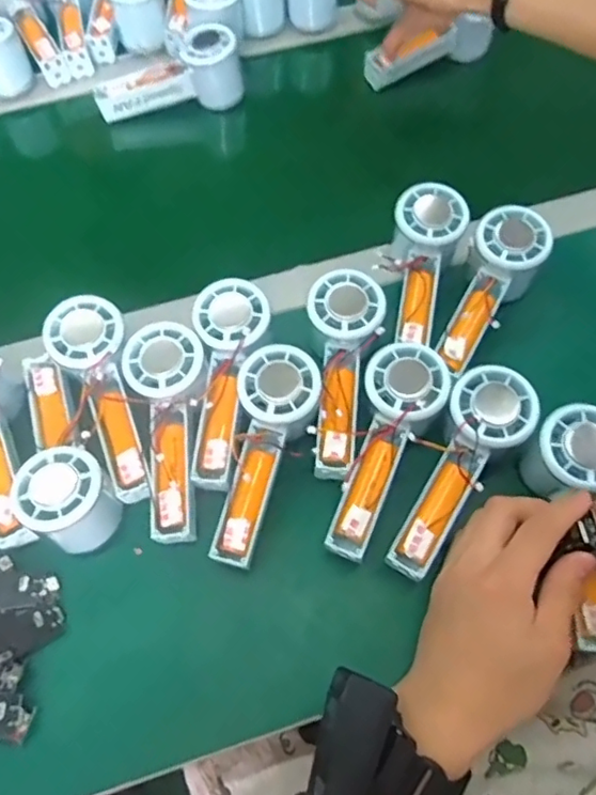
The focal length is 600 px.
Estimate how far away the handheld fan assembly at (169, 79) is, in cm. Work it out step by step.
Endpoints: (93, 90), (242, 74)
True size ≈ 15.4 cm
Size in the image = √((242 − 93)² + (90 − 74)²) = 150 px
Distance = focal length × true size ÷ size in the image = 600 × 15.4 ÷ 150 = 61.6 cm
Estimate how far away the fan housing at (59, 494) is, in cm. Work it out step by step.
Endpoints: (10, 503), (121, 503)
True size ≈ 7.5 cm
Size in the image = 121 − 10 = 111 px
Distance = focal length × true size ÷ size in the image = 600 × 7.5 ÷ 111 = 40.5 cm
